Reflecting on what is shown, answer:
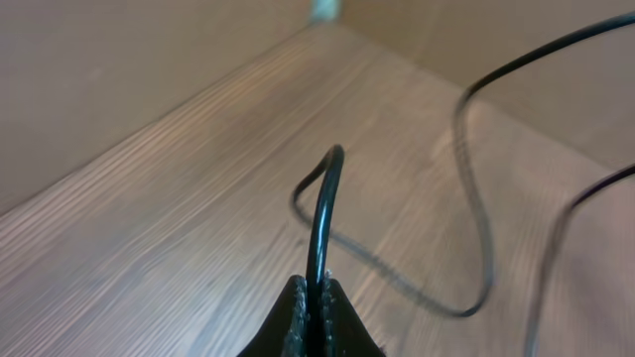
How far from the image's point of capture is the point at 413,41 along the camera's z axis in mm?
692

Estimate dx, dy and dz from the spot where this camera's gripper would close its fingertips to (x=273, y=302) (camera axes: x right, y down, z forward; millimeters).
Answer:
(-51, 108, 272)

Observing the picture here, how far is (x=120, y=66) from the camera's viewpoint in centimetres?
39.1

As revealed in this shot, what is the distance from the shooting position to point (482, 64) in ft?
2.11

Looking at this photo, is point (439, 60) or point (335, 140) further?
point (439, 60)

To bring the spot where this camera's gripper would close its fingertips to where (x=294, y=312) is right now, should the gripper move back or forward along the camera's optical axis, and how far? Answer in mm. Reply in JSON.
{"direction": "back", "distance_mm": 24}

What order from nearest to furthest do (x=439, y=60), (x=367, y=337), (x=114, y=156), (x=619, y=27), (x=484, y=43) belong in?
(x=367, y=337) → (x=114, y=156) → (x=619, y=27) → (x=484, y=43) → (x=439, y=60)

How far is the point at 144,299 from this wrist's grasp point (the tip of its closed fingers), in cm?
32.4

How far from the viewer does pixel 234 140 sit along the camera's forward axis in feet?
1.62

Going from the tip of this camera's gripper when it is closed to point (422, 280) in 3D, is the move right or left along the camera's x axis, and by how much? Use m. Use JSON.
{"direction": "right", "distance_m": 0.136}

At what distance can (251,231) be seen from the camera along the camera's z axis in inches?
16.24

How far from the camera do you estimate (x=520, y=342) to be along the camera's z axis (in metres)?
0.40

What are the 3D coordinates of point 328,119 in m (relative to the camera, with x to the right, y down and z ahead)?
(0.018, -0.103, 0.561)

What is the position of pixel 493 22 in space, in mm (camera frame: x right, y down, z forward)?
(322, -288, 589)

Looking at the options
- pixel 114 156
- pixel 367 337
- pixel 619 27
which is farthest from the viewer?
pixel 619 27

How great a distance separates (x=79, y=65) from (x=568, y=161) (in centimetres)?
80.0

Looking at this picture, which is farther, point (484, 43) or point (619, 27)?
point (484, 43)

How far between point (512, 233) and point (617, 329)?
169 millimetres

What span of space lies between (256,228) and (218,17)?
0.32 metres

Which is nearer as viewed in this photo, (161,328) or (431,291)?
(161,328)

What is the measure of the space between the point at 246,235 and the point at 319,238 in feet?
1.08

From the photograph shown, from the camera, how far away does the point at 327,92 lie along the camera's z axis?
60.3 cm

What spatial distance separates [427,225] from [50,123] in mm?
490

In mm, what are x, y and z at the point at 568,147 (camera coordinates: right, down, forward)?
(505, -64, 646)

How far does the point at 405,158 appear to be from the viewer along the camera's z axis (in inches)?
21.39

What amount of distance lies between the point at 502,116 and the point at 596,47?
7.15 inches

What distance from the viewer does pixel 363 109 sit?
596mm
